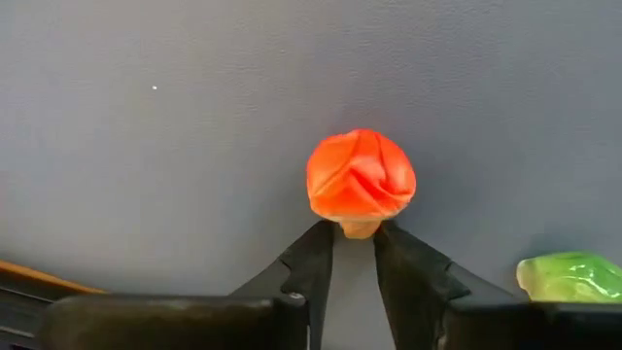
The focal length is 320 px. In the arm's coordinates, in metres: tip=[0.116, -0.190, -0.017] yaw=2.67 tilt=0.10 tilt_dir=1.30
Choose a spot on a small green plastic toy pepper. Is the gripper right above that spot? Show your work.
Small green plastic toy pepper: at (573, 276)
Spot straight below the gripper: (343, 233)
Offset right in the picture ≈ 0.070 m
Offset up in the picture ≈ -0.005 m
Picture right, in the arm's axes = (cos(yaw), sin(yaw)) = (cos(2.67), sin(2.67)) = (-0.891, 0.454)
Picture up, in the arm's axes = (-sin(yaw), cos(yaw)) = (-0.454, -0.891)
Move = offset right · picture right + offset up · picture up = 0.070 · (-0.891, 0.454) + (-0.005) · (-0.454, -0.891) = (-0.060, 0.036) m
Target = tip + move = (0.116, -0.190) + (-0.060, 0.036) = (0.056, -0.154) m
Length of the move = √((-0.060)² + 0.036²) = 0.070 m
Lined up (within 0.02 m)? 0.070 ≥ 0.02, so no
